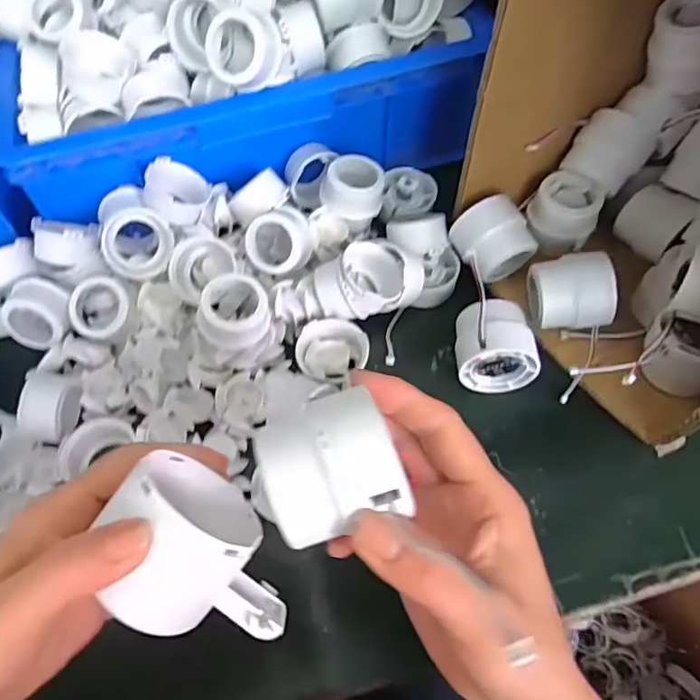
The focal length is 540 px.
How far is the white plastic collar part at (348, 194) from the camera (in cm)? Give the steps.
Endpoints: (353, 154), (353, 233)
Real size ~ 6.8 cm
Apparent size = 233 - 154 = 79 px
Distance = focal length * real size / apparent size = 540 * 6.8 / 79 = 46.5 cm
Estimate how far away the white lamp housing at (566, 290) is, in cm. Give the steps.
Endpoints: (527, 290), (617, 290)
Real size ~ 6.7 cm
Apparent size = 617 - 527 = 90 px
Distance = focal length * real size / apparent size = 540 * 6.7 / 90 = 40.2 cm
